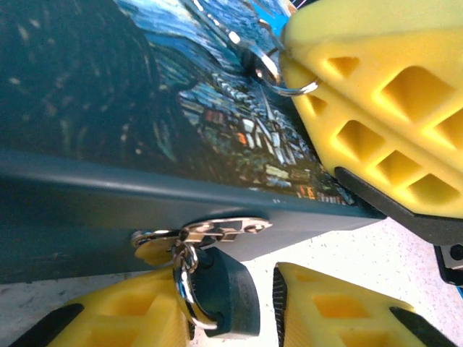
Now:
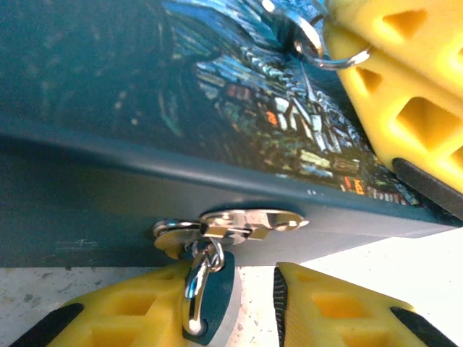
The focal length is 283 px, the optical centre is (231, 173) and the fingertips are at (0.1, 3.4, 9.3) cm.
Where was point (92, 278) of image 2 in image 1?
[56, 289]
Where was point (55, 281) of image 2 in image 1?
[15, 296]
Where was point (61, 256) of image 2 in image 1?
[26, 269]
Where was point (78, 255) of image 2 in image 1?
[45, 268]
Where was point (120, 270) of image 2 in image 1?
[84, 279]
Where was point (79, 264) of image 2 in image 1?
[41, 277]
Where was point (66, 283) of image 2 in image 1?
[28, 297]
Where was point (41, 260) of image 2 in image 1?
[3, 277]
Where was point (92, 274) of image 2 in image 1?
[55, 285]
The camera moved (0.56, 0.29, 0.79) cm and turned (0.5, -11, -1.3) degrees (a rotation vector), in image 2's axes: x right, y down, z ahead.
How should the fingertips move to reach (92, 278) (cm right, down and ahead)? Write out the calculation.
Match in image 1: (56, 289)
Lens distortion: small
With the camera's turn undone = (56, 289) rotated by (-0.5, 11, 1.3) degrees = (121, 278)
Parallax in x = 121 - 92 = 29 px
Pixels from centre = 121 - 231 = -110 px
Depth = (focal length * move right - pixels from centre * move ahead) / parallax = (283 * 0.56 - (-110) * 0.79) / 29 = (158.48 - (-86.9)) / 29 = 245.38 / 29 = 8.5 cm
Right of the camera = (x - centre x) * depth / focal length = (92 - 231) * 8.5 / 283 = -4.2 cm
Down from the camera = (y - centre y) * depth / focal length = (278 - 173) * 8.5 / 283 = 3.2 cm
From the fingertips = (right, down, depth) - fingertips = (-4.2, 3.2, 8.5) - (0.1, 3.4, 9.3) = (-4.3, -0.2, -0.8) cm
Between the fingers? maybe
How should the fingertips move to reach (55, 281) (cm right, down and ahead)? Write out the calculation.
Match in image 1: (15, 296)
Lens distortion: small
With the camera's turn undone = (15, 296) rotated by (-0.5, 11, 1.3) degrees = (88, 281)
Parallax in x = 88 - 55 = 33 px
Pixels from centre = 88 - 231 = -143 px
Depth = (focal length * move right - pixels from centre * move ahead) / parallax = (283 * 0.56 - (-143) * 0.79) / 33 = (158.48 - (-112.97)) / 33 = 271.45 / 33 = 8.2 cm
Right of the camera = (x - centre x) * depth / focal length = (55 - 231) * 8.2 / 283 = -5.1 cm
Down from the camera = (y - centre y) * depth / focal length = (281 - 173) * 8.2 / 283 = 3.1 cm
From the fingertips = (right, down, depth) - fingertips = (-5.1, 3.1, 8.2) - (0.1, 3.4, 9.3) = (-5.2, -0.3, -1.1) cm
Between the fingers? no
